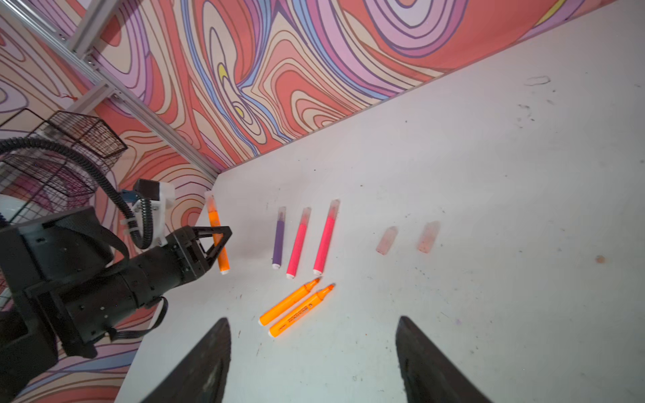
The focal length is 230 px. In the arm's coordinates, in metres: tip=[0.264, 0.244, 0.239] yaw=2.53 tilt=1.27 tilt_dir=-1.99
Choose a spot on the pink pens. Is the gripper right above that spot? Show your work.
Pink pens: pixel (298, 244)
Spot straight below the gripper: (424, 384)
Error right in the picture ≈ -0.152 m
Error up in the picture ≈ 0.204 m
Picture right, in the arm's axes = (cos(yaw), sin(yaw)) = (cos(2.53), sin(2.53)) = (-0.819, 0.574)
Picture up, in the arm's axes = (-sin(yaw), cos(yaw)) = (-0.574, -0.819)
Move = error right × picture right + error up × picture up = -0.152 × (-0.819, 0.574) + 0.204 × (-0.574, -0.819) = (0.007, -0.254) m
New position = tip + move = (0.264, 0.244) + (0.007, -0.254) = (0.271, -0.010) m
Distance to move = √(0.007² + (-0.254)²) = 0.254 m
Lined up (within 0.02 m)? 0.254 ≥ 0.02, so no
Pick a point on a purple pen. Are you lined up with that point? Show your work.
Purple pen: pixel (277, 240)
Spot straight below the gripper: (424, 384)
Error right in the picture ≈ -0.199 m
Error up in the picture ≈ 0.227 m
Picture right, in the arm's axes = (cos(yaw), sin(yaw)) = (cos(2.53), sin(2.53)) = (-0.819, 0.574)
Picture up, in the arm's axes = (-sin(yaw), cos(yaw)) = (-0.574, -0.819)
Move = error right × picture right + error up × picture up = -0.199 × (-0.819, 0.574) + 0.227 × (-0.574, -0.819) = (0.033, -0.300) m
New position = tip + move = (0.264, 0.244) + (0.033, -0.300) = (0.297, -0.056) m
Distance to move = √(0.033² + (-0.300)²) = 0.302 m
Lined up (within 0.02 m)? 0.302 ≥ 0.02, so no
